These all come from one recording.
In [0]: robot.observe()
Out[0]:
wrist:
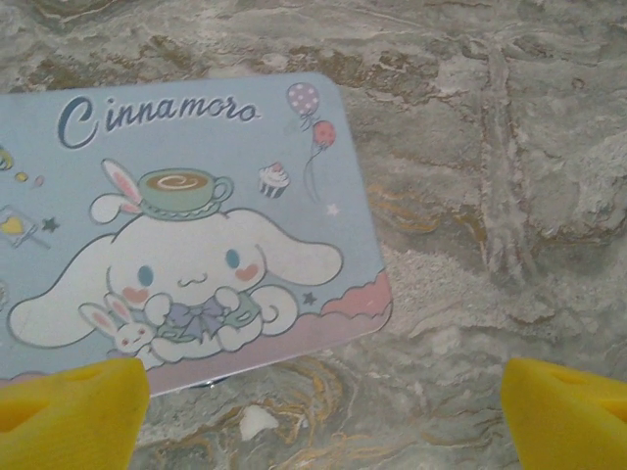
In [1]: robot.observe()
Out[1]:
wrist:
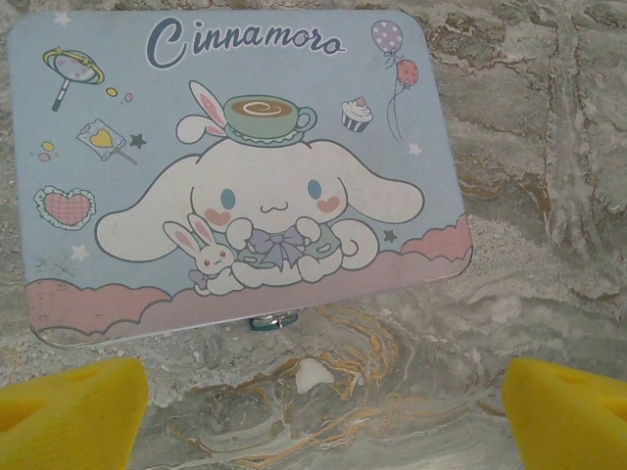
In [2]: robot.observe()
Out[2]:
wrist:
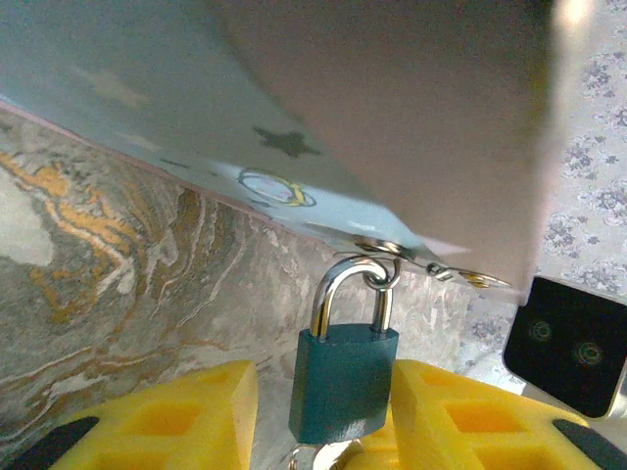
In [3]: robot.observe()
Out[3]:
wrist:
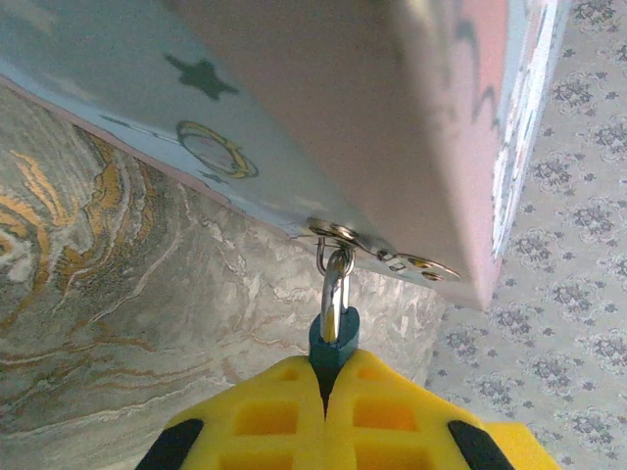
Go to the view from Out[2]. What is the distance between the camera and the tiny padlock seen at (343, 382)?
3.3in.

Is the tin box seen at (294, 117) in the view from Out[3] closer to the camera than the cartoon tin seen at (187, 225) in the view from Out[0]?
Yes.

